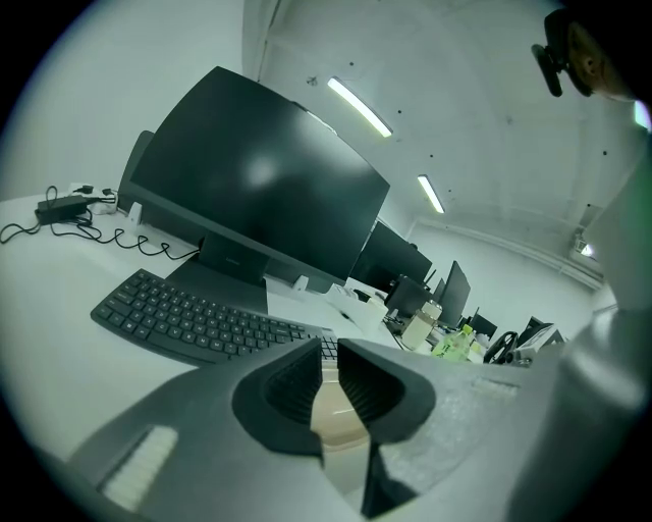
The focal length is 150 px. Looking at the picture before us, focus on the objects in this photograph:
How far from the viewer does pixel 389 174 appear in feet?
10.620

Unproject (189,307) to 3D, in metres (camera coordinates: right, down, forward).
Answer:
(-0.207, 0.069, 0.181)

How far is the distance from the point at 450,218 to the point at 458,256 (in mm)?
1095

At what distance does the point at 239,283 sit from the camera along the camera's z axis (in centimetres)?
33.9

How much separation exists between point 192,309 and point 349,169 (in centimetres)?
41.0

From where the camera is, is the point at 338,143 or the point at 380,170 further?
the point at 380,170

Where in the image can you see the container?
(332, 408)

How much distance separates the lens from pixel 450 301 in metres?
0.669

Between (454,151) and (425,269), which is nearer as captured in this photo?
(425,269)

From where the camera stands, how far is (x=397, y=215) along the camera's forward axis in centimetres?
380.8

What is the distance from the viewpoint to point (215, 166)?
0.697 feet

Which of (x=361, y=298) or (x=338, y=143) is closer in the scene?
(x=338, y=143)

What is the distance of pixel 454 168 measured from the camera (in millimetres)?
2103

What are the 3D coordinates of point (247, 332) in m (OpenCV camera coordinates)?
(-0.125, 0.111, 0.211)

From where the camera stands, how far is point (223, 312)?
0.713ft

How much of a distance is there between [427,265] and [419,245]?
3.247m

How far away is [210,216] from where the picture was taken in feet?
0.754

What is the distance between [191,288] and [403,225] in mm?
4550
